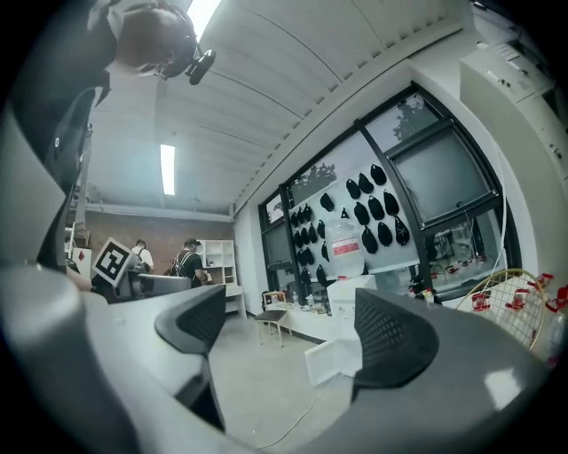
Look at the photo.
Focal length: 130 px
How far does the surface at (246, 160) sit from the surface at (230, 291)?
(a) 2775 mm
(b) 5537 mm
a

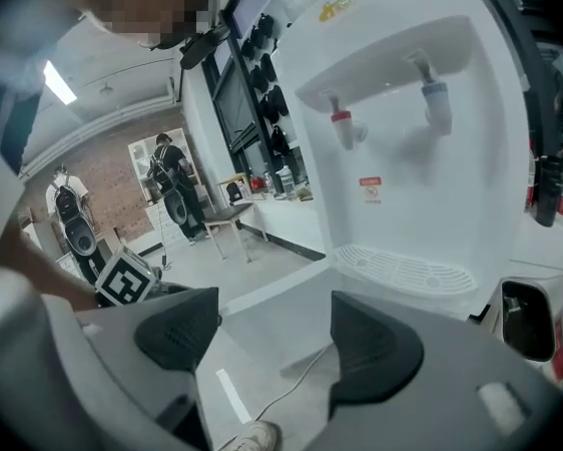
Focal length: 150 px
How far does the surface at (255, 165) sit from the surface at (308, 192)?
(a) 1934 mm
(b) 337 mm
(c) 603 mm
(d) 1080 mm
d

